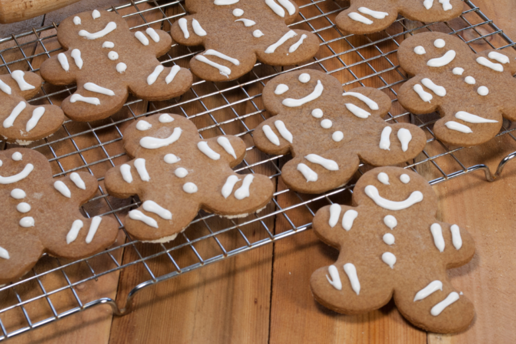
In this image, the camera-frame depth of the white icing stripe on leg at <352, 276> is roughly 416 mm.
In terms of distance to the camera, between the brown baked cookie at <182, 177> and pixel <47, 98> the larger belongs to pixel <47, 98>.
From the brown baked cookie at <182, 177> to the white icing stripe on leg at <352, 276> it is 105 mm.
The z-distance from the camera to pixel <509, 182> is 479 mm.
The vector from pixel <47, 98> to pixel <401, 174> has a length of 222 mm.
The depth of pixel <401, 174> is 449 mm.
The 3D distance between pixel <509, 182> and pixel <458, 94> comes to 59 mm.
